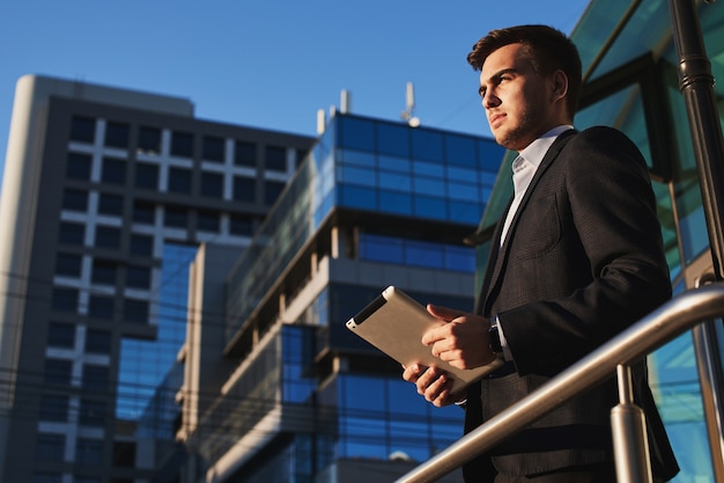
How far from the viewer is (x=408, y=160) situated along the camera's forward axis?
42438mm

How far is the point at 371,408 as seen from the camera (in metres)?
38.3

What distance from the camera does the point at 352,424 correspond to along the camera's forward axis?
124 feet

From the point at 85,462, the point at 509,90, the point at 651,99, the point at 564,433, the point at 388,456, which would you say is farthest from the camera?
the point at 85,462

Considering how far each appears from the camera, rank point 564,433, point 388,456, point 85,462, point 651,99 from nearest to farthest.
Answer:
point 564,433 → point 651,99 → point 388,456 → point 85,462

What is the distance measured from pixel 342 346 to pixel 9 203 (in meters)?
48.3

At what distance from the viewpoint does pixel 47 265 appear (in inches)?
3051

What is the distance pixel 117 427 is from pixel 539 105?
241ft

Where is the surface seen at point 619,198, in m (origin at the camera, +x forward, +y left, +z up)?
(2.31, -0.58, 0.10)

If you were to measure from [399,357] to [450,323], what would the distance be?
0.93ft

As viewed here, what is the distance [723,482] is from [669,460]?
22 centimetres

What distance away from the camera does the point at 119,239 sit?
262 feet

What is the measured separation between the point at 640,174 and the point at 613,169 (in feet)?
0.21

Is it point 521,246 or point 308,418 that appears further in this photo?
point 308,418

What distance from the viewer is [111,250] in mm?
79938

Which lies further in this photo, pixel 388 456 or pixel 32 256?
pixel 32 256

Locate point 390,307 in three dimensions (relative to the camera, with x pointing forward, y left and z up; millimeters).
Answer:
(2402, -67, -155)

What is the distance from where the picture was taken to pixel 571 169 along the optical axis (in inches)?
96.1

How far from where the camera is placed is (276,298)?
49.2 meters

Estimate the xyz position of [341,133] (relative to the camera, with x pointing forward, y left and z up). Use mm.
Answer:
(41469, 821, 4363)

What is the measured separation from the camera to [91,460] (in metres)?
71.4

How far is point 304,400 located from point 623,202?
39114mm

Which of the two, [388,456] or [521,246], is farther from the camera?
[388,456]
